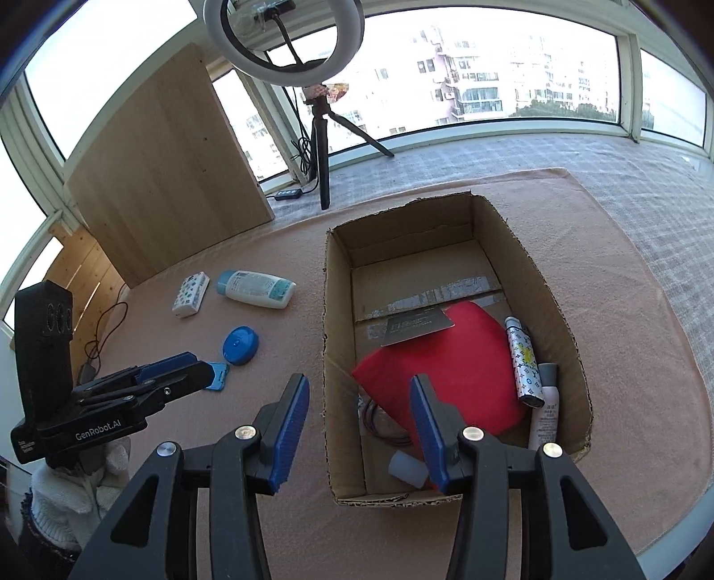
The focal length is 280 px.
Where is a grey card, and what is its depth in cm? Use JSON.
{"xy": [418, 329], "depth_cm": 19.1}
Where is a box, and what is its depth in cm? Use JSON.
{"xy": [327, 312], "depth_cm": 22.4}
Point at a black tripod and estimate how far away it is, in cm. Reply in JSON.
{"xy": [321, 147], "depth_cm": 39.8}
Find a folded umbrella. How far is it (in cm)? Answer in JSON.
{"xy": [524, 362], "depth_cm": 16.5}
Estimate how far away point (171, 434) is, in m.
0.275
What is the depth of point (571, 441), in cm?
12.9
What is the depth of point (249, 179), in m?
0.431
